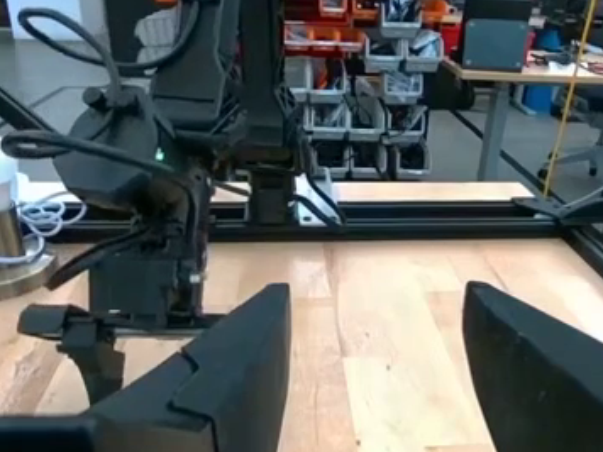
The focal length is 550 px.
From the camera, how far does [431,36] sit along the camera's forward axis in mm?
2134

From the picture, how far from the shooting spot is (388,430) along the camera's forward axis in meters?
0.40

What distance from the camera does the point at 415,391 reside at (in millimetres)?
431

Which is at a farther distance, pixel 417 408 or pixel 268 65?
pixel 268 65

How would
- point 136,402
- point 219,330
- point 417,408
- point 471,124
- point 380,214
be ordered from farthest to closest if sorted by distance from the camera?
point 471,124, point 380,214, point 417,408, point 219,330, point 136,402

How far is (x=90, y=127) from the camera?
1.123 feet

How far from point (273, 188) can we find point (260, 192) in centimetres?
1.6

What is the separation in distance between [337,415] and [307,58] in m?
1.95

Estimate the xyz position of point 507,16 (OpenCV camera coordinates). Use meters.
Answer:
(0.797, -0.813, 2.056)

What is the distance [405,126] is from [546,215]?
1.69 m

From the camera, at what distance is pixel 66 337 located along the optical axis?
0.37 meters

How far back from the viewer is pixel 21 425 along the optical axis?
36 millimetres

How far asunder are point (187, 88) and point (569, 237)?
50.3 cm

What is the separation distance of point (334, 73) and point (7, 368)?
198.9cm

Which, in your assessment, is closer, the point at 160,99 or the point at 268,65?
the point at 160,99

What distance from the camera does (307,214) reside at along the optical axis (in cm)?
66.8

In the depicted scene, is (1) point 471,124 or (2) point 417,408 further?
(1) point 471,124

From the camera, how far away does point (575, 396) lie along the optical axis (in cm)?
6.6

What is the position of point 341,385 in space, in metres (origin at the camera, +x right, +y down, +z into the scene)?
(0.032, 0.127, 0.439)

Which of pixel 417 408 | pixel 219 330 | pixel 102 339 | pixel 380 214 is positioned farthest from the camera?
pixel 380 214

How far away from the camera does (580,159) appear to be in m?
3.25

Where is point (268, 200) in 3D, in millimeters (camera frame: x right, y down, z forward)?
(-38, -30, 644)

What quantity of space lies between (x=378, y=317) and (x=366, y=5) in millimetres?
1846
